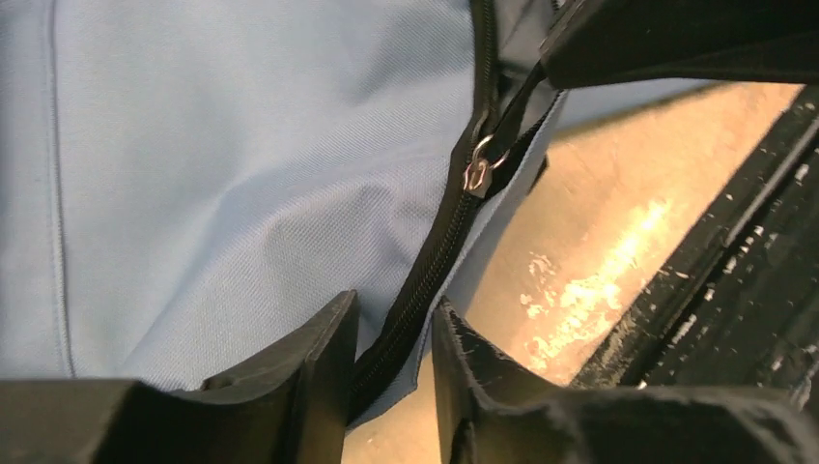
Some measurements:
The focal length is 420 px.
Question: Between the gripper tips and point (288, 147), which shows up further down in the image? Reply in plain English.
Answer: In the image, the gripper tips appear further down.

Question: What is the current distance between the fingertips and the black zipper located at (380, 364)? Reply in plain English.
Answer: Measured at the fingertips, my distance to the black zipper located at (380, 364) is 22 millimetres.

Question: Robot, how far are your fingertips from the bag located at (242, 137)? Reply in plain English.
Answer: The gap between the jaw tips and the bag located at (242, 137) is about 96 millimetres.

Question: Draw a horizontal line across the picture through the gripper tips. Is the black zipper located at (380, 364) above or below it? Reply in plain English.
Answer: The black zipper located at (380, 364) appears below the gripper tips in the picture.

